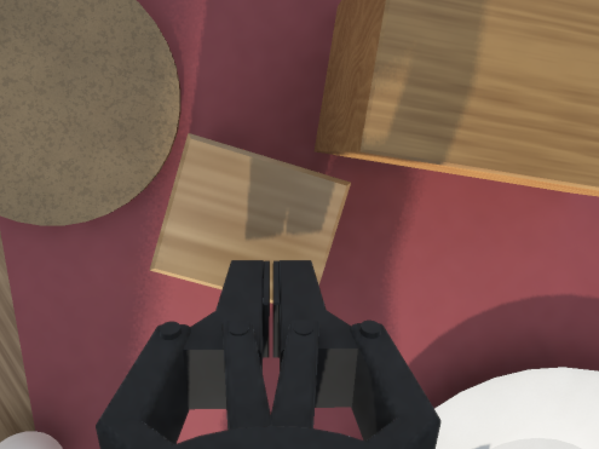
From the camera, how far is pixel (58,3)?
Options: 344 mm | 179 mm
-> 179 mm
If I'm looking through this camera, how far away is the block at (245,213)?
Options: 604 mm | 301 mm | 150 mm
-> 150 mm
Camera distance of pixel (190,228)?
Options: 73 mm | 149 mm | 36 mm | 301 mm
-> 149 mm
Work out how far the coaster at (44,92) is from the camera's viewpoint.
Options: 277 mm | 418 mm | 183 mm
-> 183 mm
